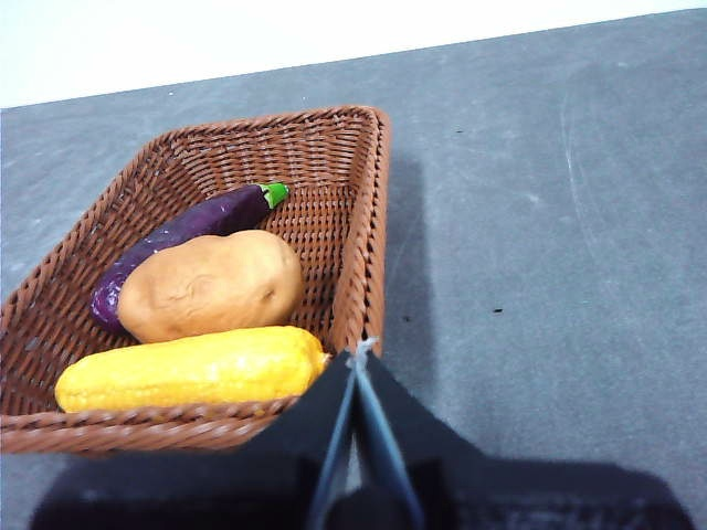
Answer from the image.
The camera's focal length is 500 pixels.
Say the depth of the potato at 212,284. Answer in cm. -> around 24.0 cm
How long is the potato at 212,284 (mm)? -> around 89 mm
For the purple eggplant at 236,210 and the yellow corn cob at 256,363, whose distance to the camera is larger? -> the purple eggplant
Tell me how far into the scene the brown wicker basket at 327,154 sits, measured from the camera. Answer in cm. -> around 40.0 cm
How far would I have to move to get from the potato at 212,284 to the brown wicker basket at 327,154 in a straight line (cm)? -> around 19.3 cm
